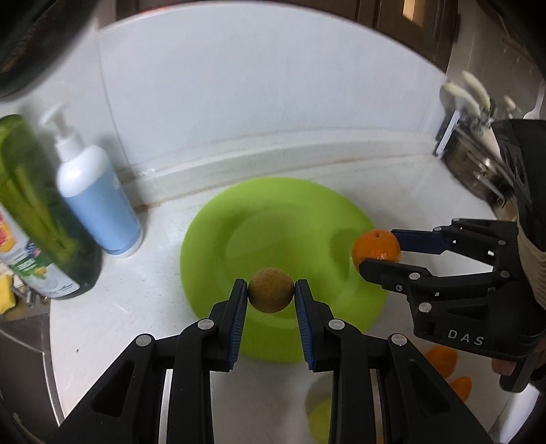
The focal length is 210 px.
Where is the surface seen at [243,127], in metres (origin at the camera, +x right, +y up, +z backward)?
(-0.035, 0.137, -0.251)

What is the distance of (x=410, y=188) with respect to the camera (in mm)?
327

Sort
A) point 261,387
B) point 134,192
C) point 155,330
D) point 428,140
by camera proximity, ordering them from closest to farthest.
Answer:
point 261,387
point 155,330
point 134,192
point 428,140

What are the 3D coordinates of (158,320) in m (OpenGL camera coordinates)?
(-0.111, -0.088, -0.173)

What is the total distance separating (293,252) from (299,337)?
0.306 feet

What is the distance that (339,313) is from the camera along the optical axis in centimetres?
18.1

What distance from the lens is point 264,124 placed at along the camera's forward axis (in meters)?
0.259

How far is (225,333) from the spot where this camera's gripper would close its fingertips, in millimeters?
61

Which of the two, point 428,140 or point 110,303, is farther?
point 428,140

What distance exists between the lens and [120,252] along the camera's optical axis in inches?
7.73

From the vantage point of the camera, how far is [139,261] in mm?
211

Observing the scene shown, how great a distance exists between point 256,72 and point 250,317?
26.5 cm

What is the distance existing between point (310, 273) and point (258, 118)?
205 millimetres

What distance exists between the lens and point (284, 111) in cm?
25.3

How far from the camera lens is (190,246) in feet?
0.671

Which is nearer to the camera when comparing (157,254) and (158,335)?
(158,335)

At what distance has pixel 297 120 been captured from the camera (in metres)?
0.271

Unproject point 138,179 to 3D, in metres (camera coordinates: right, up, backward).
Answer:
(-0.174, 0.069, -0.231)

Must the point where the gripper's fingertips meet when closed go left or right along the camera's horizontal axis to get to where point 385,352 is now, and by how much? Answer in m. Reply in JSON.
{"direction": "right", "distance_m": 0.043}

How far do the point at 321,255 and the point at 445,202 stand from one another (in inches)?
12.96

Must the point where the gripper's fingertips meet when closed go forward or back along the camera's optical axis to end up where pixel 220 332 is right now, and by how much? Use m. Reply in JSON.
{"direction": "back", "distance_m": 0.057}

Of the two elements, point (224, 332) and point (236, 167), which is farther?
point (236, 167)

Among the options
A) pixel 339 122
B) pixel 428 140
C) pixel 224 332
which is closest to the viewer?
pixel 224 332

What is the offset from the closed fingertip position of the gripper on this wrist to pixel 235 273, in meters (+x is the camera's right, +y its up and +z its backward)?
(-0.034, -0.007, -0.074)

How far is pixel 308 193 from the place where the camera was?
26.8 cm

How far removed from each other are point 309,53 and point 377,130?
221mm

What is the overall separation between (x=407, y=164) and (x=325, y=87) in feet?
0.914
